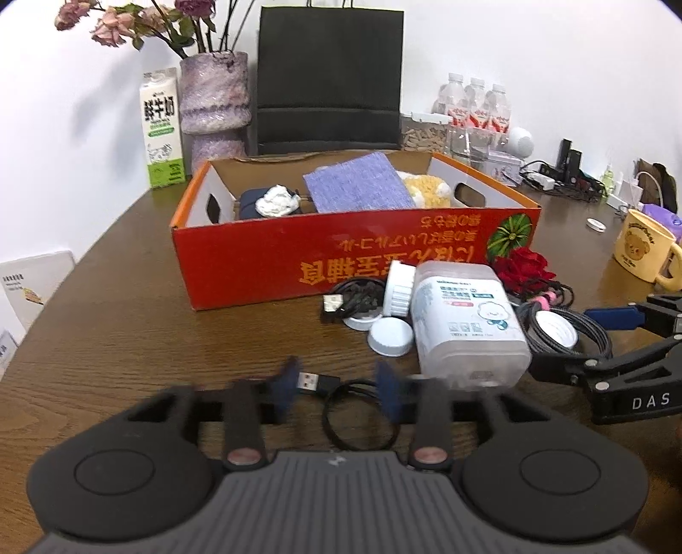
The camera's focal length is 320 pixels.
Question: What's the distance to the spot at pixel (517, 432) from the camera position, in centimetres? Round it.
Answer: 6 cm

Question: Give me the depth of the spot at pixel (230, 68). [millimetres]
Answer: 426 mm

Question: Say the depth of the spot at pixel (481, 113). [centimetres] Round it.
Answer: 59 cm

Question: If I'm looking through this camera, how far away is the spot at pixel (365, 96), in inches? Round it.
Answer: 19 in

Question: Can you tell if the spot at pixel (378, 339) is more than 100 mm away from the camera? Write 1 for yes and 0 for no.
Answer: 1

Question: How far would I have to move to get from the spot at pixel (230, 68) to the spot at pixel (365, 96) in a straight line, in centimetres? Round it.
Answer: 24 cm

